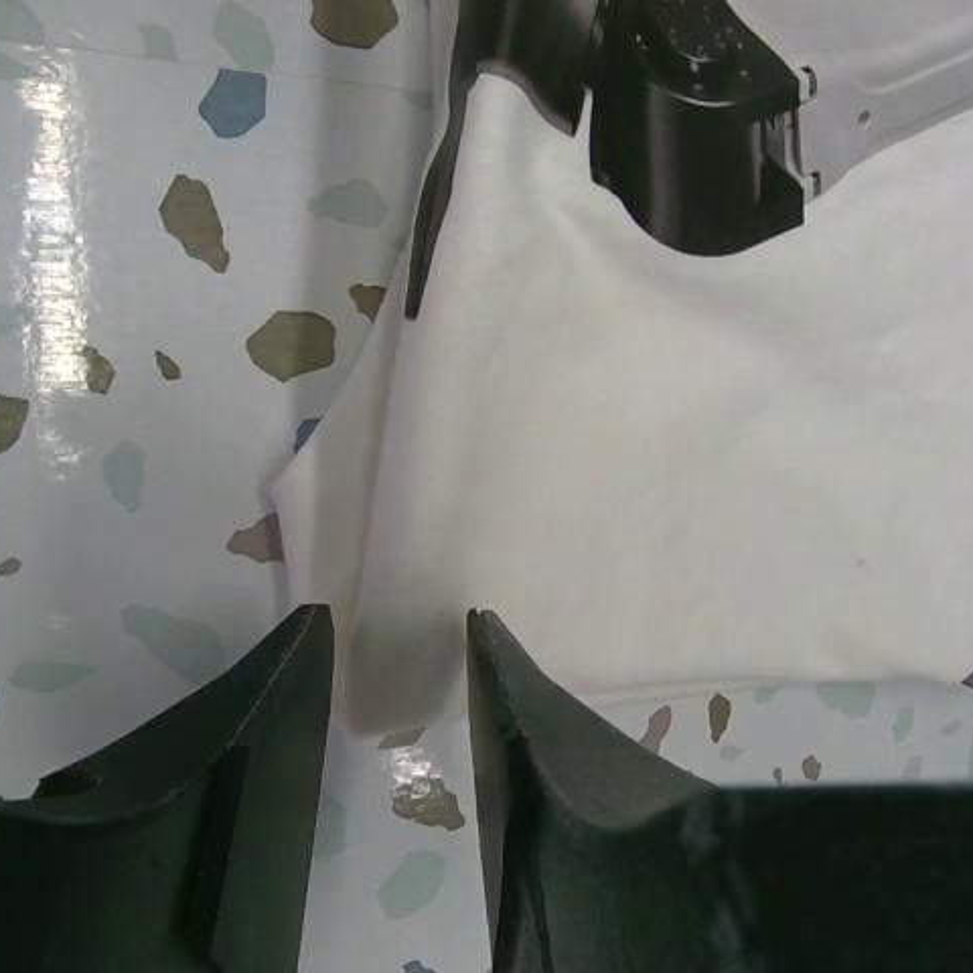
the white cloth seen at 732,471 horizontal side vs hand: Right
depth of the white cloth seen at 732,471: 7 in
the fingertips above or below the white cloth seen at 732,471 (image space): Below
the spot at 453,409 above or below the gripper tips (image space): Above
